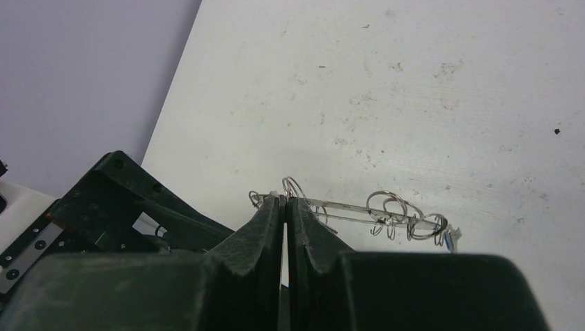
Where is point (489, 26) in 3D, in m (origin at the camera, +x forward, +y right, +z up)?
(0.388, 0.256, 0.180)

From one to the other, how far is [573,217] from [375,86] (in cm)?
27.4

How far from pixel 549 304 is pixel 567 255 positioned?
2.05 inches

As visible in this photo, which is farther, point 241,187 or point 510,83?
point 241,187

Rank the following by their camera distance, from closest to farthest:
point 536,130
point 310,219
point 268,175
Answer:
point 310,219 < point 536,130 < point 268,175

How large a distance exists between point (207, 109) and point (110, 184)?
0.43 meters

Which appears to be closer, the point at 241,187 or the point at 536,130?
the point at 536,130

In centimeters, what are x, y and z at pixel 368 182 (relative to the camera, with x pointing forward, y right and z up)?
(41.5, 10.4, -2.4)

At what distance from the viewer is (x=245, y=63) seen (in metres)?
0.60

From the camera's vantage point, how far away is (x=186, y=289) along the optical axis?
0.03 m

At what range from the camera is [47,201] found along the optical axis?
0.20m

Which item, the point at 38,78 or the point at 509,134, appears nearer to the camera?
the point at 509,134

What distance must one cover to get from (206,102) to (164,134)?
13.4cm

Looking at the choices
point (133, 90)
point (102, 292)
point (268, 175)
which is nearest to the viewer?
point (102, 292)

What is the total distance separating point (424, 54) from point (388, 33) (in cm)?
6.9

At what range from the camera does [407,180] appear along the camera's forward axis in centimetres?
39.1

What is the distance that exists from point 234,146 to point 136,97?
0.963ft

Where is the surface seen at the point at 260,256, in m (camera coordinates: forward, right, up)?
(0.076, -0.008, -0.023)

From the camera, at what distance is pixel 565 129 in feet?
1.06

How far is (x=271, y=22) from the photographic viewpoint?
1.944 feet

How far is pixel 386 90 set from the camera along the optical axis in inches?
17.16

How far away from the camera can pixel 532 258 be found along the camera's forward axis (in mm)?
309

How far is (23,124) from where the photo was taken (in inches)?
20.34
